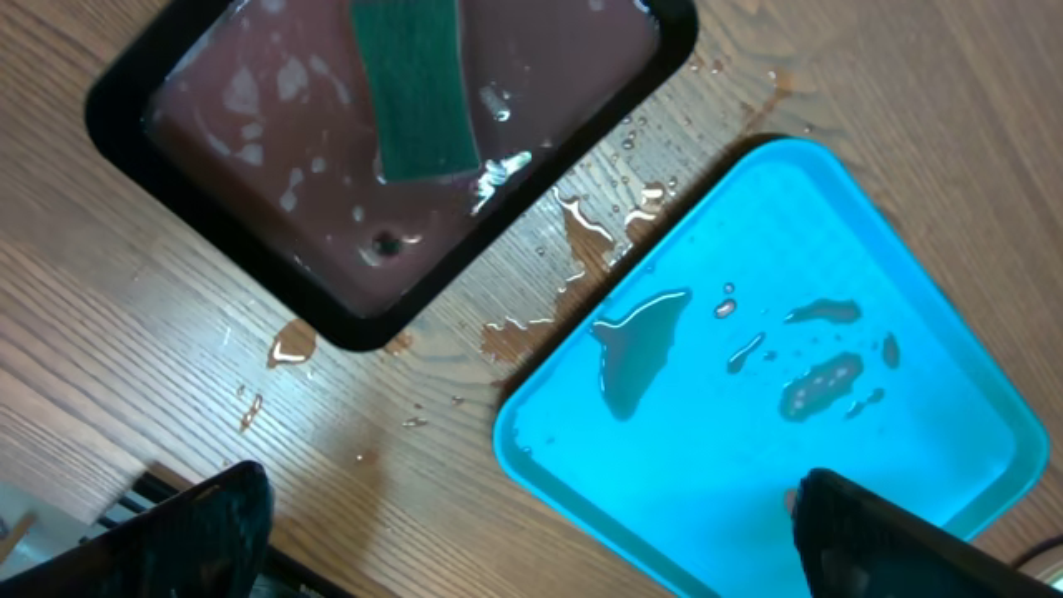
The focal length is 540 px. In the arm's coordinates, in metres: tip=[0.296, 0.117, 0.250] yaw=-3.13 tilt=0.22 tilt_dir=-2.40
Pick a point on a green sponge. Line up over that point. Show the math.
Green sponge: at (407, 30)
Where the gripper would land: (464, 232)
Error right in the image ≈ -0.027 m
Error up in the image ≈ 0.109 m
Image right, in the arm's axes = (cos(yaw), sin(yaw)) = (cos(-3.13), sin(-3.13)) = (-1.000, -0.012)
Image up, in the arm's axes = (-sin(yaw), cos(yaw)) = (0.012, -1.000)
Move = error right × image right + error up × image up = -0.027 × (-1.000, -0.012) + 0.109 × (0.012, -1.000) = (0.028, -0.109) m
Goal = tip + move = (0.296, 0.117) + (0.028, -0.109) = (0.324, 0.008) m
Length of the move = √(0.028² + (-0.109)²) = 0.113 m
Lined up before moving (within 0.02 m)? 0.113 ≥ 0.02, so no
